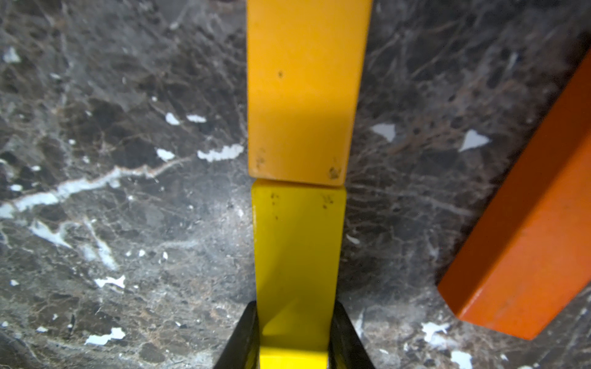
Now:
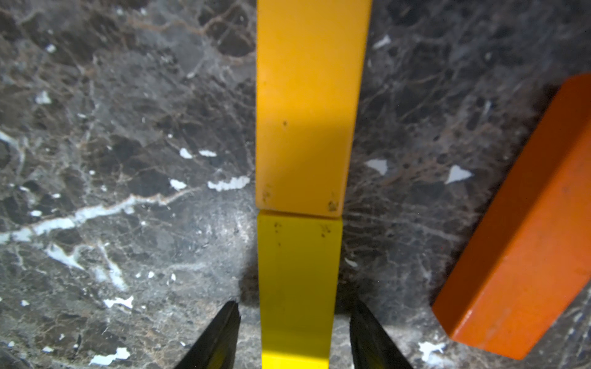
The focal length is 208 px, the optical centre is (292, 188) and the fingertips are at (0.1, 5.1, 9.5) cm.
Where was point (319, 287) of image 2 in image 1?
[319, 264]
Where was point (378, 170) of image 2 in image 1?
[385, 136]
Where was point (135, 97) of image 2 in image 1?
[113, 54]
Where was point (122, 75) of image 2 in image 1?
[96, 27]
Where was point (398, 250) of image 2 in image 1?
[403, 226]
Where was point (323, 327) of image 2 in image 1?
[324, 308]
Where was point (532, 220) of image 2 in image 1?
[558, 188]
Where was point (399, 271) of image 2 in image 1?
[404, 248]
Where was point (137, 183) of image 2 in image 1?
[121, 153]
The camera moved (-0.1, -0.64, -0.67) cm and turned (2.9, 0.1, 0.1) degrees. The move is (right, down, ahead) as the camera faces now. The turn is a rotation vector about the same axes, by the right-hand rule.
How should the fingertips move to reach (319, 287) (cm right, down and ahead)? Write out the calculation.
Match in image 1: (319, 264)
Lens distortion: small, but non-square pixels can throw off triangulation
Depth ≈ 7.7 cm
Right of the camera ≈ 1.0 cm
Down from the camera ≈ 3.4 cm
From the fingertips = (right, down, depth) − fingertips = (1.0, 3.4, 7.7) − (0.1, 5.1, 9.5) = (0.9, -1.7, -1.8) cm
Between the fingers? no
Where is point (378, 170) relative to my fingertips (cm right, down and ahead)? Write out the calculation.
Match in image 1: (385, 136)
Lens distortion: small, but non-square pixels can throw off triangulation
Depth ≈ 7.6 cm
Right of the camera = (x − centre x) × depth ÷ focal length = (378 − 292) × 7.6 ÷ 208 = 3.1 cm
Down from the camera = (y − centre y) × depth ÷ focal length = (170 − 188) × 7.6 ÷ 208 = -0.7 cm
From the fingertips = (right, down, depth) − fingertips = (3.1, -0.7, 7.6) − (0.1, 5.1, 9.5) = (3.0, -5.8, -1.9) cm
Between the fingers? no
